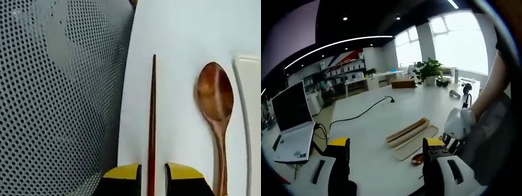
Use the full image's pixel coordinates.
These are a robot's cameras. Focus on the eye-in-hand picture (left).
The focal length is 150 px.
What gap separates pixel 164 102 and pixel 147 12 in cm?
14.5

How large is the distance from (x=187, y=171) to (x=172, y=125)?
0.05m

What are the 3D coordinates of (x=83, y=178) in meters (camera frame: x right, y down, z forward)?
(-0.045, 0.073, 0.117)

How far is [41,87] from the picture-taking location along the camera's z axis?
0.09 metres

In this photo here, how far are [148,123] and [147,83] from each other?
42 millimetres

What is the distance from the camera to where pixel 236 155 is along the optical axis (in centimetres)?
11.0

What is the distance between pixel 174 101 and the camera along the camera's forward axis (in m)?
0.14

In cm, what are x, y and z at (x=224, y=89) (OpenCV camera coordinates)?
(9.0, -0.8, 12.2)

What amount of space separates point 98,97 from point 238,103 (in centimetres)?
14.7

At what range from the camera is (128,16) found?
197mm

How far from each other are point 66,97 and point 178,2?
0.729ft

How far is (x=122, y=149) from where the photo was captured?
0.13 meters

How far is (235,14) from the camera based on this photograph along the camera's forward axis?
17.9cm

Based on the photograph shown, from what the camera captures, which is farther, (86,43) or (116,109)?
(116,109)

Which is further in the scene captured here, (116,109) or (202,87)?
(116,109)

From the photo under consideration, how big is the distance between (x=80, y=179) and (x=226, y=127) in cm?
14.3

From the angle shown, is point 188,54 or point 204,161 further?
point 188,54

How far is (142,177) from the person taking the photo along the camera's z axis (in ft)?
0.39

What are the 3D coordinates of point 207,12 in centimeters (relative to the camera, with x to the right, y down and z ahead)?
(11.8, -13.9, 18.4)

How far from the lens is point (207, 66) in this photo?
13.2 cm

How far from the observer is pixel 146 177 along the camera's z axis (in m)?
0.12
